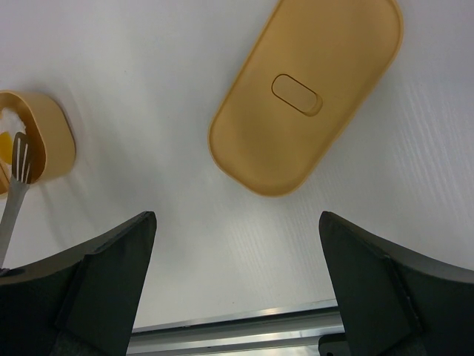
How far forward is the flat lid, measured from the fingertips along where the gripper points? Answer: 130 mm.
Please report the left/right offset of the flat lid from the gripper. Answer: 59 mm right.
